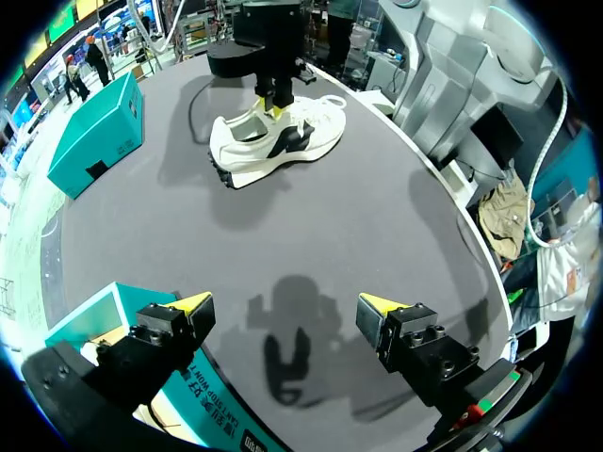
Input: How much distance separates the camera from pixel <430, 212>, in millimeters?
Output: ~364 mm.
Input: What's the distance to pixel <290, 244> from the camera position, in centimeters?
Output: ~31.3 cm.
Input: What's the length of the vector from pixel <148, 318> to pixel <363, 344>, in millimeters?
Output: ~300 mm.
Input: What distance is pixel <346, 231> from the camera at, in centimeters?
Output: ~33.0 cm.
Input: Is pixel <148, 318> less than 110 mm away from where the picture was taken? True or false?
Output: True.
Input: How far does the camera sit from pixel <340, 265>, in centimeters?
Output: ~30.6 cm.
